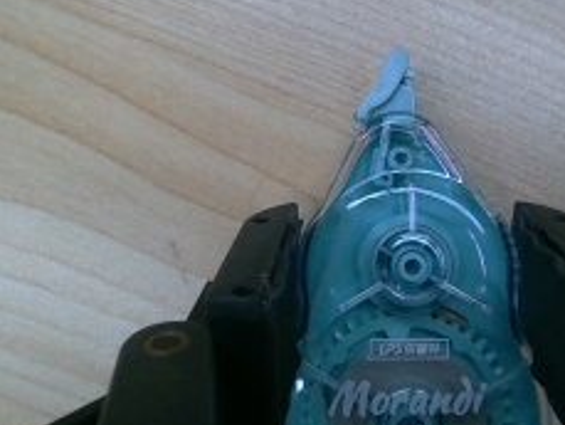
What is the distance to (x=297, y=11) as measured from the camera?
0.384ft

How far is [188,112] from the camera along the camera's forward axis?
120 mm

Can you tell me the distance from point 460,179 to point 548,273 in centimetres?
2.0

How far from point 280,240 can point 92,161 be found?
0.193 ft

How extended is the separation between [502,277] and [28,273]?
0.098 meters

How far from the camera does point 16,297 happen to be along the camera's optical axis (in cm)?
12.4

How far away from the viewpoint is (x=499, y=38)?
0.358ft

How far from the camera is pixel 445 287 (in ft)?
0.255

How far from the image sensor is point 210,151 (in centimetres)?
11.9

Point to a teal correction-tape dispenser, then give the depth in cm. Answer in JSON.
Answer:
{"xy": [405, 327], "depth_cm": 7.7}

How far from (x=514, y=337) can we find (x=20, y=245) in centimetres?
10.3

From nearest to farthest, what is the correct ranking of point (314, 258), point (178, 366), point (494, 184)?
point (178, 366) → point (314, 258) → point (494, 184)

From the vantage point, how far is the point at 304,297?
0.086 m

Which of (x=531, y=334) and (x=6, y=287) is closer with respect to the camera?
(x=531, y=334)

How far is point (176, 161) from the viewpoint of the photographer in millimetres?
120

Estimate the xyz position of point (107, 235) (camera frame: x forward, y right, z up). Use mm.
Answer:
(122, -37, -5)

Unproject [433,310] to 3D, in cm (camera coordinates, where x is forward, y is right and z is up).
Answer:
(7.7, 2.2, -1.4)

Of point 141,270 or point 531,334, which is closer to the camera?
point 531,334
